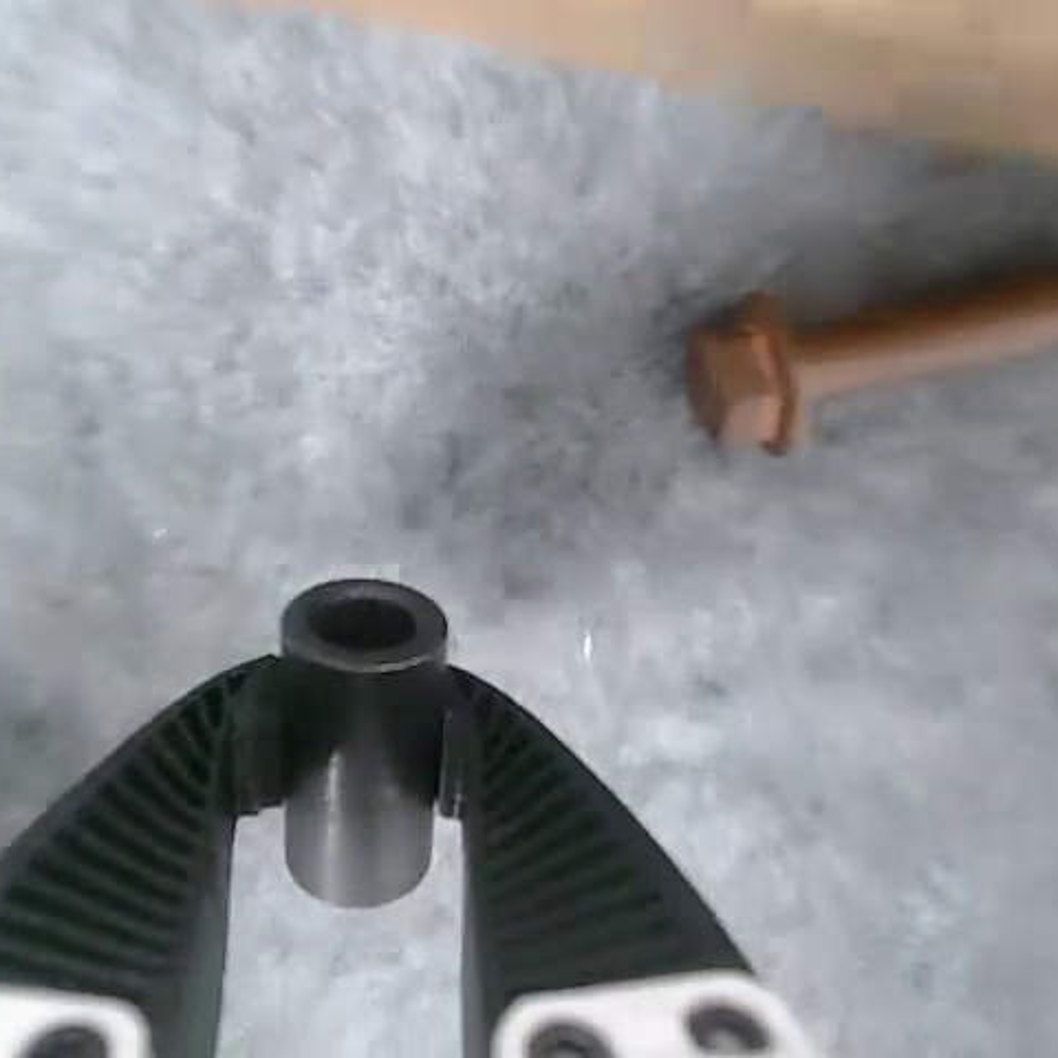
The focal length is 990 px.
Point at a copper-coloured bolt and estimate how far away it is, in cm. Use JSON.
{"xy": [884, 351], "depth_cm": 11.8}
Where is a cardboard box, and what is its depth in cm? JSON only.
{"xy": [840, 54], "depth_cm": 11.5}
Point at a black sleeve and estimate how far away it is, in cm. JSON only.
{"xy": [360, 834], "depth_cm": 11.4}
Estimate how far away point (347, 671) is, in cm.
10.8
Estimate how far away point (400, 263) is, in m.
0.13
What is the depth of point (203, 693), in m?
0.12
